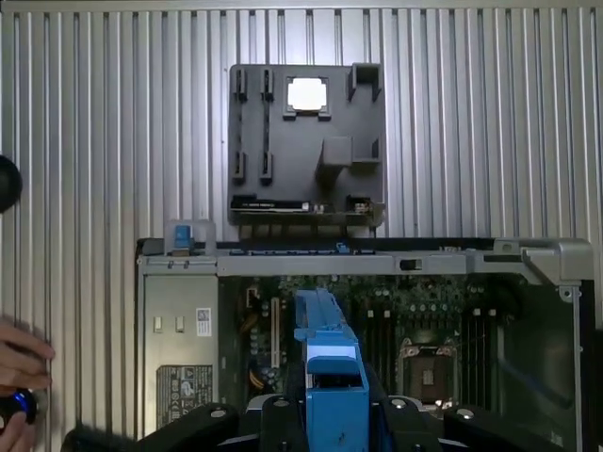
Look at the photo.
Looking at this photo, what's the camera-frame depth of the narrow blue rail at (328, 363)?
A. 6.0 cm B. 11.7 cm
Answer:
B
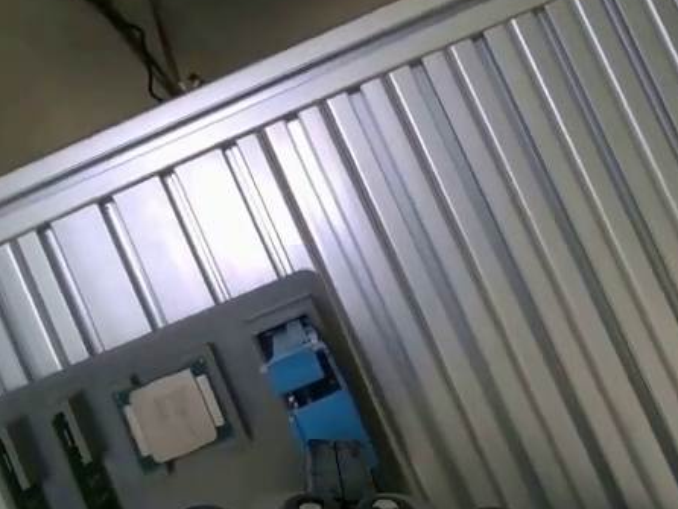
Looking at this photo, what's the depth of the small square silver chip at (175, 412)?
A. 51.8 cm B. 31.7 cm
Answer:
B
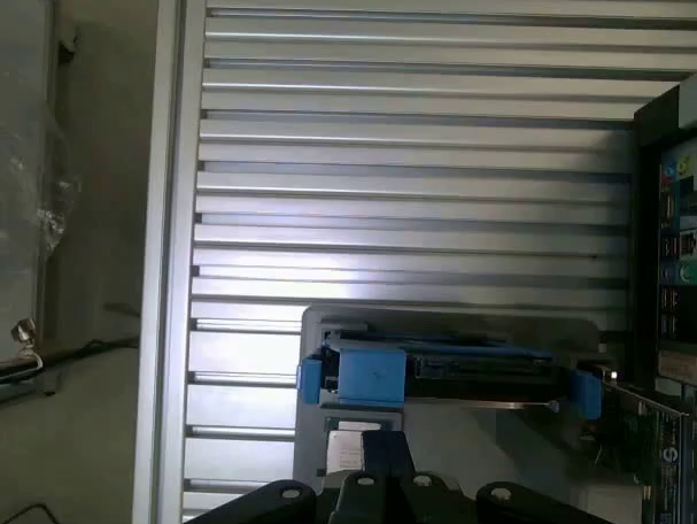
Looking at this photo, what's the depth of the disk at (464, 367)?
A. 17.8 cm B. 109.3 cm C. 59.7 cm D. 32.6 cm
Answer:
A
